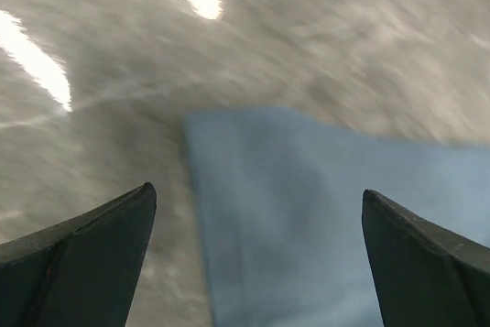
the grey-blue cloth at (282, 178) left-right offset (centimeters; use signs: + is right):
1.1
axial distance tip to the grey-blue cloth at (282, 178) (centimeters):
2.9
